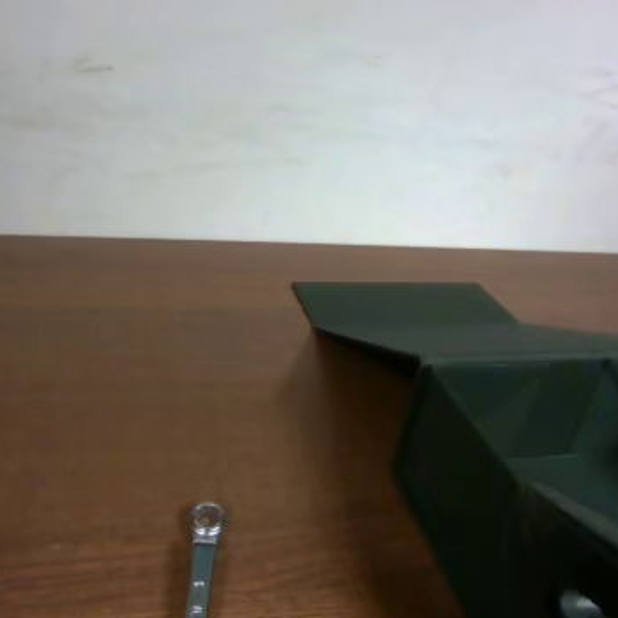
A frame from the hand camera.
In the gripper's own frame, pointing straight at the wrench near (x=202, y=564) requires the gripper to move down.
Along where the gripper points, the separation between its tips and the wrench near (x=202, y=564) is 12 centimeters.
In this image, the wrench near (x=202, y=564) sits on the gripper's left.
